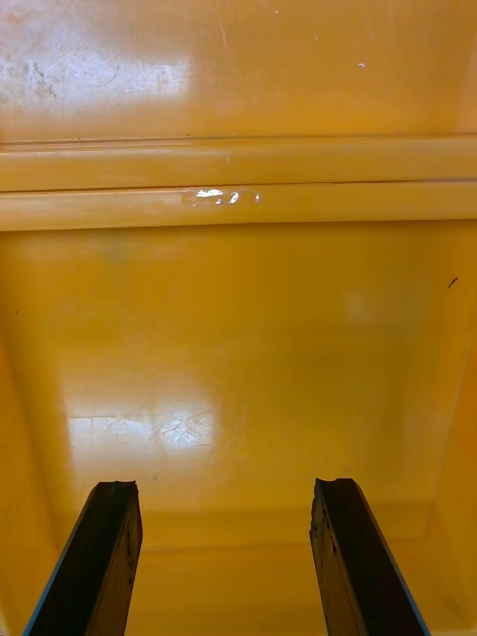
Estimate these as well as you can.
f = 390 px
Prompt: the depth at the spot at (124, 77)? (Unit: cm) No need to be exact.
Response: 20 cm or so.

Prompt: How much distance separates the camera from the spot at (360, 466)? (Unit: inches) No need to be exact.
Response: I'd estimate 11 in.

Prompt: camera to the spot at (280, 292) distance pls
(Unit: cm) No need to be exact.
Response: 24 cm from the camera.

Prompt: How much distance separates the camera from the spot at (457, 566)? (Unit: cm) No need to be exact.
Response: 29 cm, roughly.

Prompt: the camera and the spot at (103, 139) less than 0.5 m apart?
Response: Yes.

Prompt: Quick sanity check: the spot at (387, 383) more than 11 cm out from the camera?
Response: Yes.

